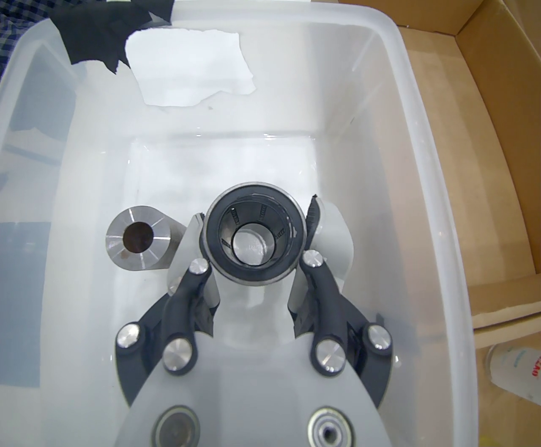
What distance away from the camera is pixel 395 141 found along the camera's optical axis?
94mm

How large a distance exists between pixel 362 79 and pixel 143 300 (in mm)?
216

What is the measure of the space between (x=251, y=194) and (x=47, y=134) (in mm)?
120

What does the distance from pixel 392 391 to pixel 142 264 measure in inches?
5.86

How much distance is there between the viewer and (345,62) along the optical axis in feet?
0.394

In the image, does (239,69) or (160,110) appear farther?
(160,110)

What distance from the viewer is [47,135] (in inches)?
4.23

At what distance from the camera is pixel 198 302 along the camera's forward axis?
7.7 cm

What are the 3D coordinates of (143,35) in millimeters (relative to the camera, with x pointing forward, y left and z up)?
(102, 63, 96)

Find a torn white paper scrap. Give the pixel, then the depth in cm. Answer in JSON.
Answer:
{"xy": [190, 67], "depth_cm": 12.2}

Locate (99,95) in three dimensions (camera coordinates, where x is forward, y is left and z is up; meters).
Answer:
(0.134, 0.111, 0.083)

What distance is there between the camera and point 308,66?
0.124 m

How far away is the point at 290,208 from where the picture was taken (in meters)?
0.108

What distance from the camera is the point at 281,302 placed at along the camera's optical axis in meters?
0.159

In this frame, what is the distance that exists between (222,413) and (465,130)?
307 millimetres

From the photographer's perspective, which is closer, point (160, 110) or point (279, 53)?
point (279, 53)

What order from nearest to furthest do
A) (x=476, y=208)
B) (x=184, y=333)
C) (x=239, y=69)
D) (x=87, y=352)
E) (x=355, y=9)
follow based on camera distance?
(x=184, y=333) → (x=355, y=9) → (x=239, y=69) → (x=87, y=352) → (x=476, y=208)

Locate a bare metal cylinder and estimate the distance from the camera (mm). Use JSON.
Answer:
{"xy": [136, 244], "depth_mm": 123}

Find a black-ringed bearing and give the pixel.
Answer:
(252,240)

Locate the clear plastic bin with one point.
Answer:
(423, 169)

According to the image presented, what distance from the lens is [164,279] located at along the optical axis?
0.526 ft
